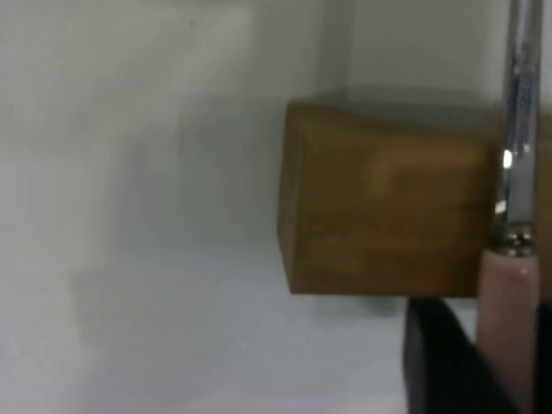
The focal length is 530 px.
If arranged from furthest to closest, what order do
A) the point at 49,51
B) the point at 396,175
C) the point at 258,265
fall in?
the point at 258,265, the point at 49,51, the point at 396,175

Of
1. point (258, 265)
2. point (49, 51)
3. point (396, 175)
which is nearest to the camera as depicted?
point (396, 175)

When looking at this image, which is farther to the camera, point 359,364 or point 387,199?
point 359,364

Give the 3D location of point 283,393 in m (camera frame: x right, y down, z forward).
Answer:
(0.000, 0.051, 0.148)

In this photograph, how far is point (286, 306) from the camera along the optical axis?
0.452ft

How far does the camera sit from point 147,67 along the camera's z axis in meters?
0.114

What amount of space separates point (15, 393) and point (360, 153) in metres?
0.114

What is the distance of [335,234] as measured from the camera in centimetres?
9.3

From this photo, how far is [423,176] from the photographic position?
0.296 ft

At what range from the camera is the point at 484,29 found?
114 millimetres

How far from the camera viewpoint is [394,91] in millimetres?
118

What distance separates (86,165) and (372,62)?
6.8 cm

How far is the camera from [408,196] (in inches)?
3.59

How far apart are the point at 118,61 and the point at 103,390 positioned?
0.086m

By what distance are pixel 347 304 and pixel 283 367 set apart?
0.026 metres

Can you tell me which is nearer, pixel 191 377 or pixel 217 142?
pixel 217 142

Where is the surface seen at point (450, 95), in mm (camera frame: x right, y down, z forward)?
(38, -26, 119)

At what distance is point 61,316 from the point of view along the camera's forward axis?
13.6cm

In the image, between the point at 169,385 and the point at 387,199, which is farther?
the point at 169,385

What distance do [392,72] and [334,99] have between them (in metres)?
0.014

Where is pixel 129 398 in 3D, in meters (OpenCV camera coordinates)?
(-0.042, 0.052, 0.148)

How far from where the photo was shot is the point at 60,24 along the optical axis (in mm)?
110
